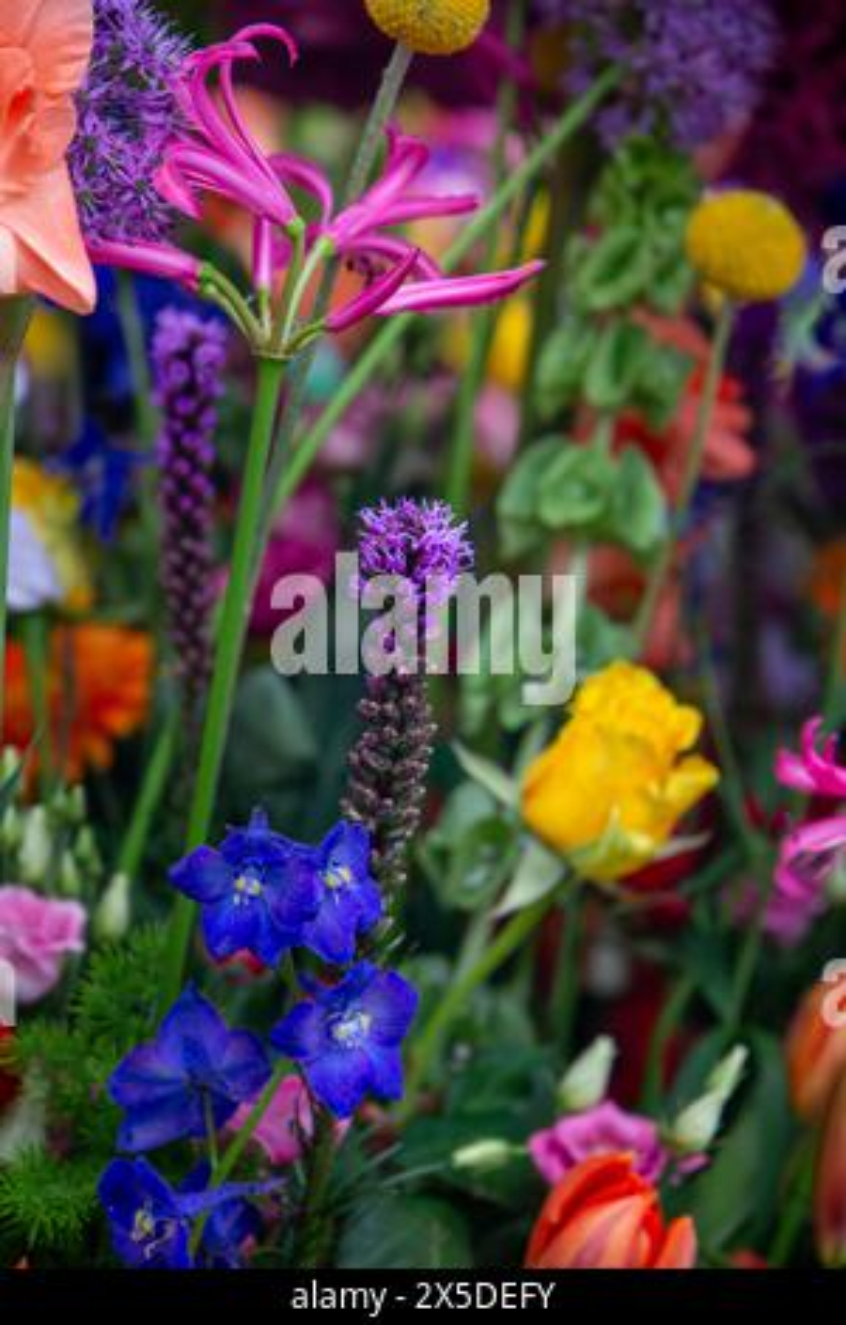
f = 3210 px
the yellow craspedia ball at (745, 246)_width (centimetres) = 3.2
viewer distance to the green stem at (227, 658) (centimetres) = 80.5
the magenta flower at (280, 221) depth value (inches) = 30.5
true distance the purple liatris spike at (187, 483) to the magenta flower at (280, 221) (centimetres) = 18.0
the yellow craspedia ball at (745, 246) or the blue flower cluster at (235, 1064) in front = blue flower cluster
